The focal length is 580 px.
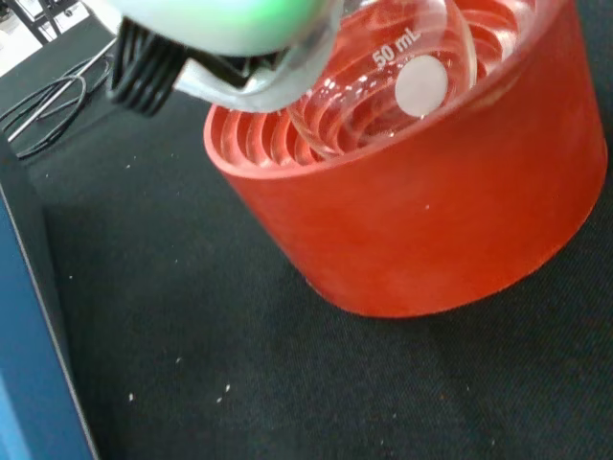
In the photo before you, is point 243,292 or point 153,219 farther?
point 153,219

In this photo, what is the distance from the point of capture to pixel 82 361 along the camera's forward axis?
194 millimetres

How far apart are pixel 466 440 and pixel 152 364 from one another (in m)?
0.099

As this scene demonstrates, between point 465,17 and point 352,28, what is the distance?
0.035 m

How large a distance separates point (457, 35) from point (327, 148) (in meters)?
0.040

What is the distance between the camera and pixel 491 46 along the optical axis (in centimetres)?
14.6

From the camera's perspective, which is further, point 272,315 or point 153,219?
point 153,219

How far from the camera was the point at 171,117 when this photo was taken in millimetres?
312

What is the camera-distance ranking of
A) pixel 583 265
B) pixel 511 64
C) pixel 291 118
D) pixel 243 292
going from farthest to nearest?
pixel 243 292
pixel 291 118
pixel 583 265
pixel 511 64

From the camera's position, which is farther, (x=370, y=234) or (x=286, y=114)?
(x=286, y=114)

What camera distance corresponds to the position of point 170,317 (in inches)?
7.47

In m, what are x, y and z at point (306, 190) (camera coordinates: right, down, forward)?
(0.000, -0.008, 0.120)

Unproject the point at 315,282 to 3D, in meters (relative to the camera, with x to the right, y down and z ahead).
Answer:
(0.002, 0.014, 0.156)

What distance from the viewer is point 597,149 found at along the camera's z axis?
0.139 metres

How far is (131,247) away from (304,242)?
0.392 ft

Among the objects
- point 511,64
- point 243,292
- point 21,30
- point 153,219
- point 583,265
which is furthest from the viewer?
point 21,30

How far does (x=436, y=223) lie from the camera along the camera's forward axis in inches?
4.75

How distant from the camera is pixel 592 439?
106mm

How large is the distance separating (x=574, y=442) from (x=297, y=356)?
0.069 meters

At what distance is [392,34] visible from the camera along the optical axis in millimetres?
137

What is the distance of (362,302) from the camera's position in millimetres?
145

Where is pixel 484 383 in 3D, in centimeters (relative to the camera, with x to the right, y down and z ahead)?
(3.7, 3.2, 12.3)

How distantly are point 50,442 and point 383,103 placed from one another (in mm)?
104
